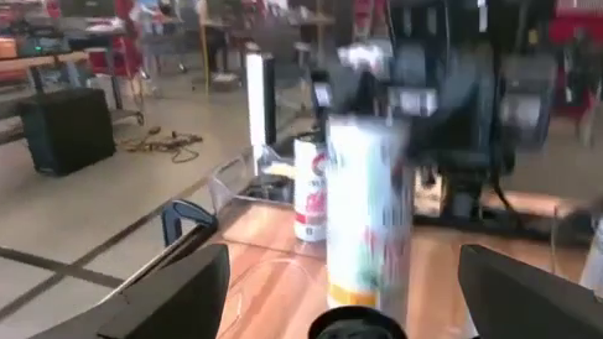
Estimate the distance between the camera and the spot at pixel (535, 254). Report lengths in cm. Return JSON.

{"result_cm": 56.1}

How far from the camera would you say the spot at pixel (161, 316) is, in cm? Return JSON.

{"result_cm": 6.9}

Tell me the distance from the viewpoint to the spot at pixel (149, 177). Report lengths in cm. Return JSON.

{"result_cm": 311.0}

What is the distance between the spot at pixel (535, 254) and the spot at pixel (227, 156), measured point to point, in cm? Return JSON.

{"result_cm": 316.9}

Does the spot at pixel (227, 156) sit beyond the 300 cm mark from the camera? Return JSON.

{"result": true}

